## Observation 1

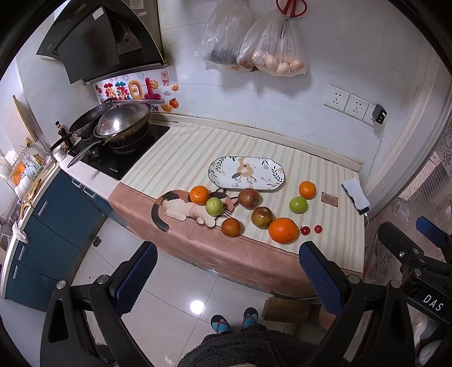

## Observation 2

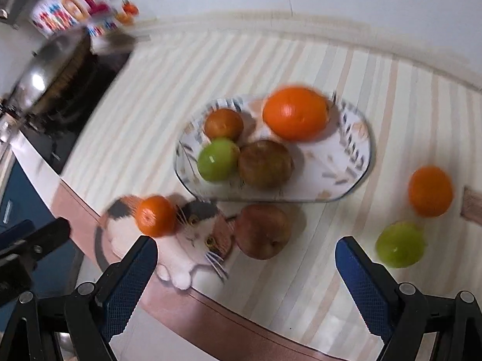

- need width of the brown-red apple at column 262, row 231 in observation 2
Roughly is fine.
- 6cm.
